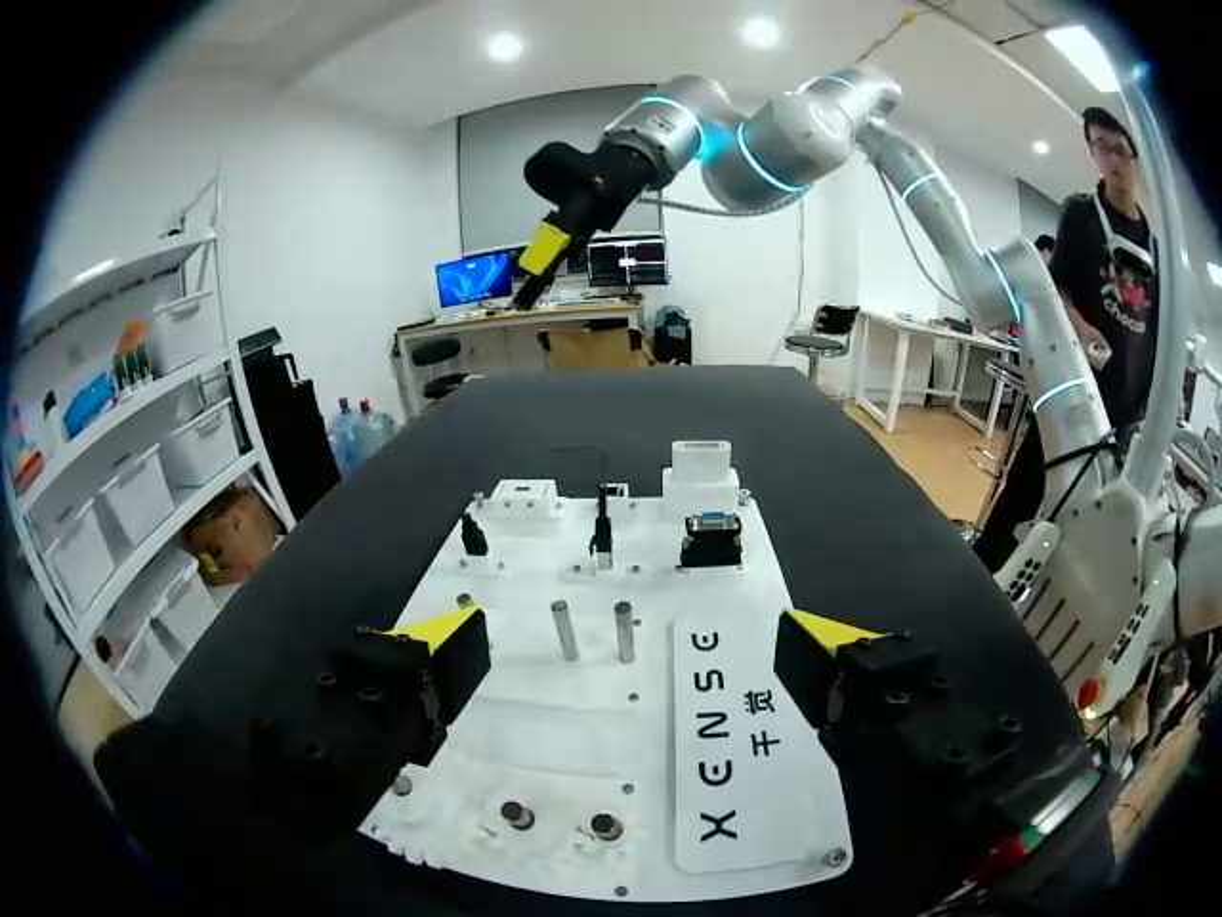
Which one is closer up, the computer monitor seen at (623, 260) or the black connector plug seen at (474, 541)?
the black connector plug
